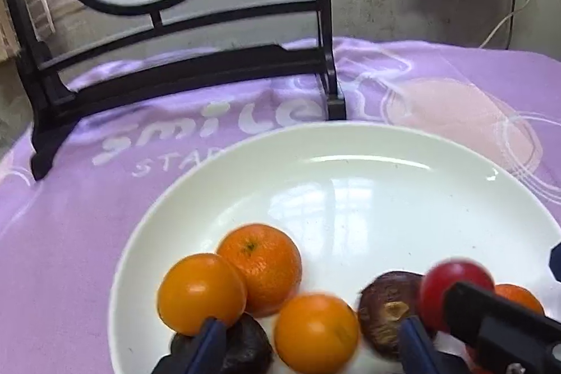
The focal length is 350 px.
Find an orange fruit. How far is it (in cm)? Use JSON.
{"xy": [316, 334], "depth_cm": 12.7}
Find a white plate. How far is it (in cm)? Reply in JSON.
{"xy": [428, 183], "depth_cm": 23.1}
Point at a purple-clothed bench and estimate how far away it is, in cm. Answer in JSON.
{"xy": [36, 261], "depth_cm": 21.0}
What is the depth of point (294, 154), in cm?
24.4
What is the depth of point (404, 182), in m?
0.235
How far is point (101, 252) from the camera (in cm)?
21.4
